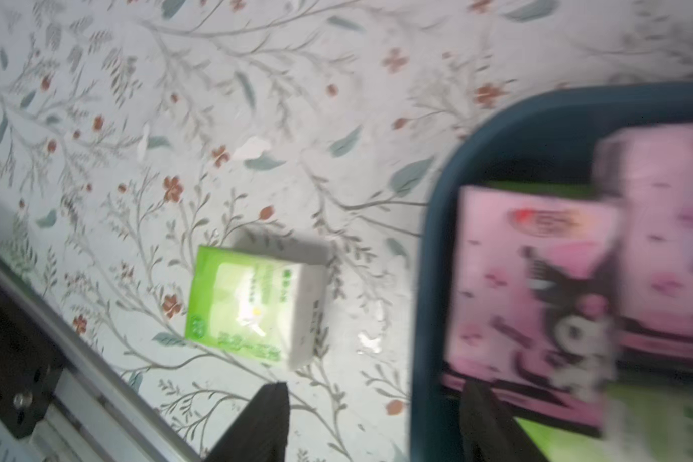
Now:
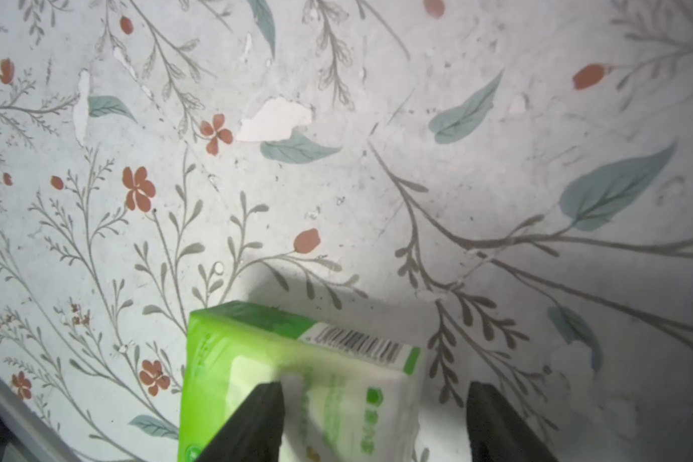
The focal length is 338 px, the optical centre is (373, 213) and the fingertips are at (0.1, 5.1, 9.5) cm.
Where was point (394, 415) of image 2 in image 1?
[298, 280]
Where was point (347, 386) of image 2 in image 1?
[274, 271]
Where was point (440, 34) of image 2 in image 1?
[335, 104]
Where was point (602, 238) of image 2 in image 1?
[408, 200]
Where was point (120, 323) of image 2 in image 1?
[152, 273]
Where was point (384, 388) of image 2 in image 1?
[293, 268]
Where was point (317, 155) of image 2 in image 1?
[274, 166]
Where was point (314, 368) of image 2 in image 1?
[259, 264]
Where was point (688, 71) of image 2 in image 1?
[439, 120]
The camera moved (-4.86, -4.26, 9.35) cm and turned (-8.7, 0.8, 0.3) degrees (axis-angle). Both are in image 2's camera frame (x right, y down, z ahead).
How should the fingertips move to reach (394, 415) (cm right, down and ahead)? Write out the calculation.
Same point in image 1: (298, 280)
Lens distortion: small
With the camera's turn undone = (298, 280) rotated by (8.7, -0.8, -0.3) degrees = (295, 228)
Disparity in y = 228 - 415 = -187 px
Pixels from centre = 228 - 213 = 15 px
Depth = (focal length * move down - pixels from centre * move ahead) / disparity = (338 * (-4.26) - 15 * 9.35) / (-187) = (-1439.88 - 140.25) / (-187) = -1580.13 / (-187) = 8.4 cm
Right of the camera ~ 0.5 cm
Down from the camera ~ 4.7 cm
Offset = (right, down, depth) - fingertips = (0.5, 4.7, 8.4) - (0.1, 5.1, 9.5) = (0.4, -0.4, -1.1) cm
Would the fingertips close on that exact spot? yes
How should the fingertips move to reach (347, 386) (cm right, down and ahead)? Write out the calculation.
Same point in image 1: (274, 271)
Lens distortion: small
With the camera's turn undone = (274, 271) rotated by (8.7, -0.8, -0.3) degrees = (270, 220)
Disparity in y = 220 - 386 = -166 px
Pixels from centre = 220 - 213 = 7 px
Depth = (focal length * move down - pixels from centre * move ahead) / disparity = (338 * (-4.26) - 7 * 9.35) / (-166) = (-1439.88 - 65.45) / (-166) = -1505.33 / (-166) = 9.1 cm
Right of the camera ~ -0.7 cm
Down from the camera ~ 4.4 cm
Offset = (right, down, depth) - fingertips = (-0.7, 4.4, 9.1) - (0.1, 5.1, 9.5) = (-0.8, -0.7, -0.4) cm
Would the fingertips close on that exact spot? yes
